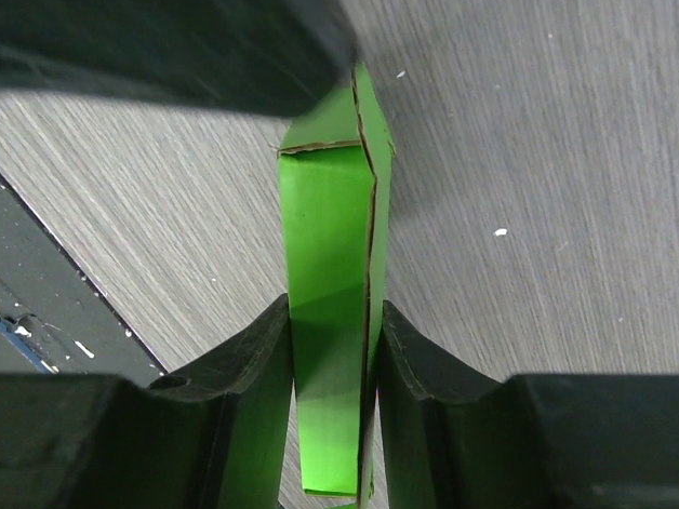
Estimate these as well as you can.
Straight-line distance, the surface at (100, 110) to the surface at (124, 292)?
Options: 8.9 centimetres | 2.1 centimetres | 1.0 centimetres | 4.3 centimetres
8.9 centimetres
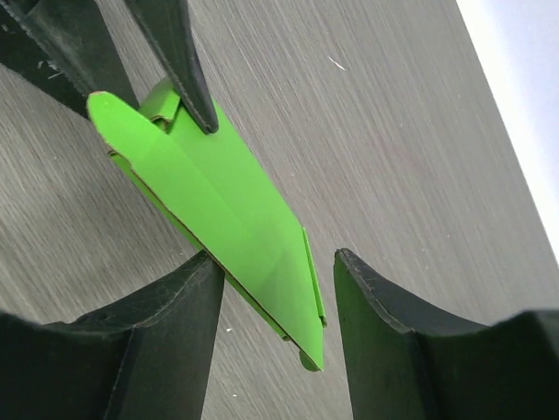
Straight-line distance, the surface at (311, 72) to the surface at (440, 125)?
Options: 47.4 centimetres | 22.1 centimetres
22.1 centimetres
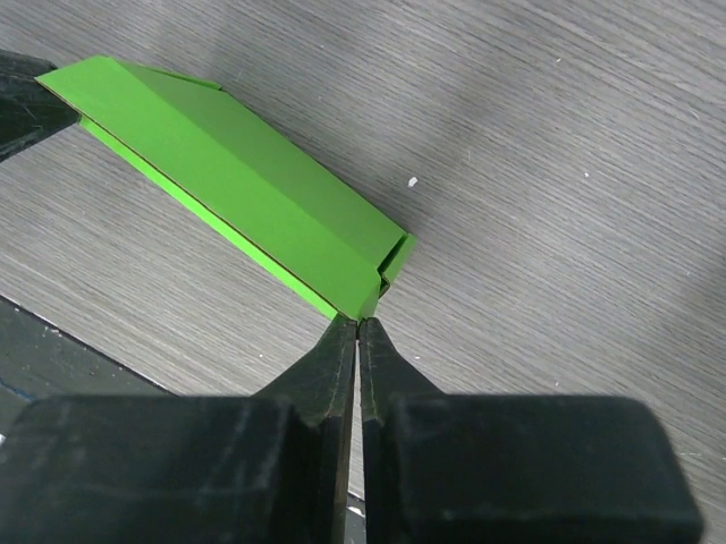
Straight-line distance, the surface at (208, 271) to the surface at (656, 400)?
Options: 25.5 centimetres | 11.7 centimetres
25.5 centimetres
